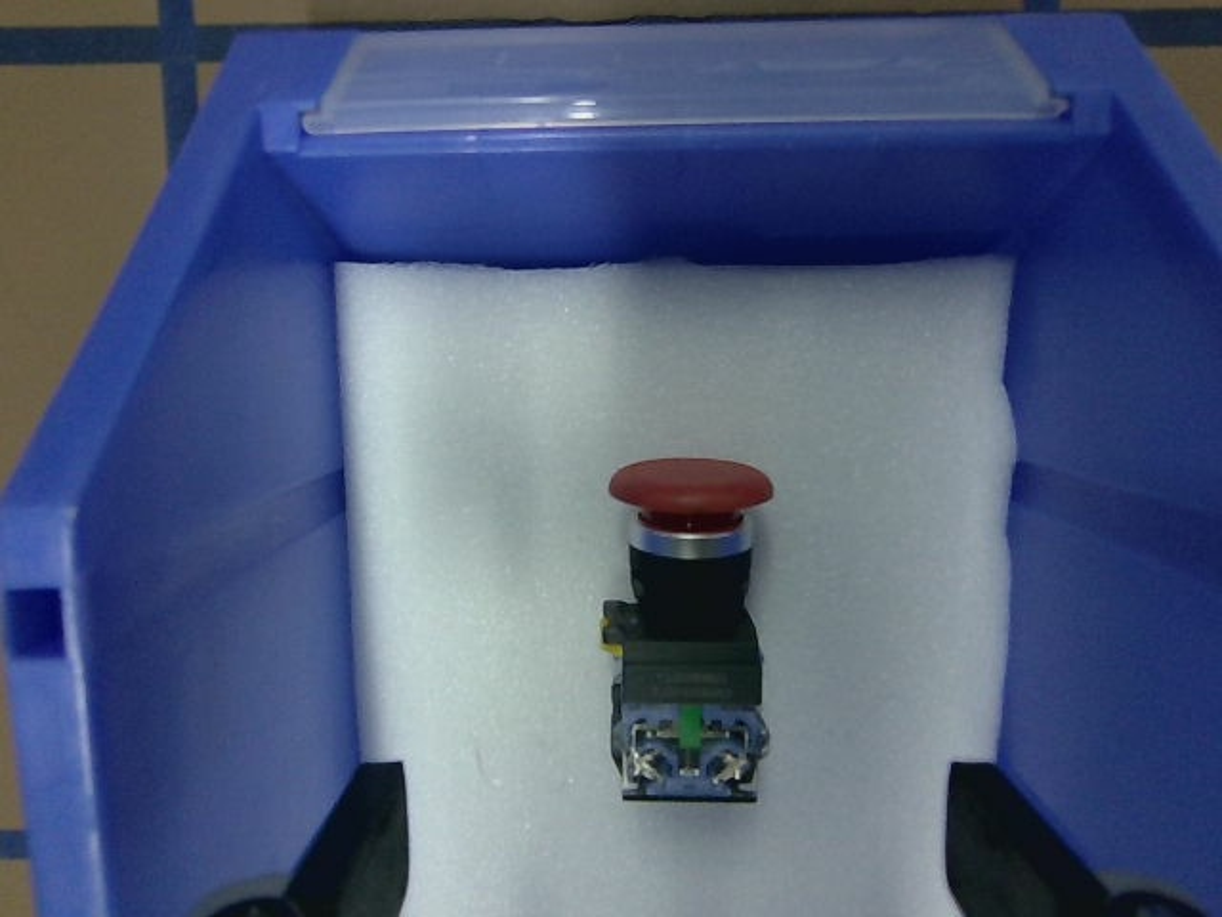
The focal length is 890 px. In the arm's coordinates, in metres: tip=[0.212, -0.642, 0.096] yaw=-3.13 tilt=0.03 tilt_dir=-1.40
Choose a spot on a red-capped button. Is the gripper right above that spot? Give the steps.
Red-capped button: pixel (684, 495)
Going straight down, the gripper lands at: (672, 695)
Offset right in the image ≈ 0.004 m
Offset up in the image ≈ 0.047 m
Image right, in the arm's axes = (cos(yaw), sin(yaw)) = (cos(-3.13), sin(-3.13)) = (-1.000, -0.012)
Image up, in the arm's axes = (-sin(yaw), cos(yaw)) = (0.012, -1.000)
Move = offset right × image right + offset up × image up = 0.004 × (-1.000, -0.012) + 0.047 × (0.012, -1.000) = (-0.003, -0.047) m
Target = tip + move = (0.212, -0.642) + (-0.003, -0.047) = (0.209, -0.689) m
Distance to move = √((-0.003)² + (-0.047)²) = 0.047 m
Lined up (within 0.02 m)? 0.047 ≥ 0.02, so no
